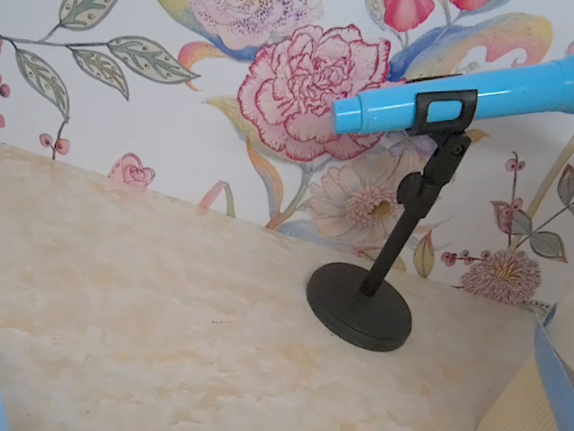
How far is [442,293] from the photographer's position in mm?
672

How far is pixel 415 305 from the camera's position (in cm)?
62.9

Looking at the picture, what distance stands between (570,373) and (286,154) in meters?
0.330

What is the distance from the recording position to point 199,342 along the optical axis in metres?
0.450

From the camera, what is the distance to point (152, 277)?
493 mm

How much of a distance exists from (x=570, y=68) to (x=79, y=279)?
0.419 meters

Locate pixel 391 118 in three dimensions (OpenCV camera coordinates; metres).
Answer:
(0.077, -0.067, 0.458)

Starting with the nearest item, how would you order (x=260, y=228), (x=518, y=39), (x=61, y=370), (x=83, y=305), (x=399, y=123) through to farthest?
(x=61, y=370) → (x=83, y=305) → (x=399, y=123) → (x=518, y=39) → (x=260, y=228)

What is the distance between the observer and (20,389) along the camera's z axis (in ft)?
1.131

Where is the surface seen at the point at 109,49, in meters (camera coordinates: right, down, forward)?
(-0.176, -0.149, 0.540)

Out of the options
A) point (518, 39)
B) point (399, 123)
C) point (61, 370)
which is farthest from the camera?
point (518, 39)

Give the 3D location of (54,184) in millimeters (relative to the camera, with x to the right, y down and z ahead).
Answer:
(-244, -29, 552)

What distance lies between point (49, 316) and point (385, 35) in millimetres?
384

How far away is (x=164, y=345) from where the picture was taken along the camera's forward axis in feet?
1.417

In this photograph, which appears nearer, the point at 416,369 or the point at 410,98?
the point at 410,98

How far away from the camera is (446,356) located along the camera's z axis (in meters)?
0.571

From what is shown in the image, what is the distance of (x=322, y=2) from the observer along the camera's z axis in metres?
0.536

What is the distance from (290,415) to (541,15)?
0.401 m

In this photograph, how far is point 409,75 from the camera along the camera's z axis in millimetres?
571

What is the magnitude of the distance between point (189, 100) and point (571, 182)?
410 millimetres

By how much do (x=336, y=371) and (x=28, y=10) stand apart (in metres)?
0.426

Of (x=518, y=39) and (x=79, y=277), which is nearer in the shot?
(x=79, y=277)

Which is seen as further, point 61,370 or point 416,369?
point 416,369
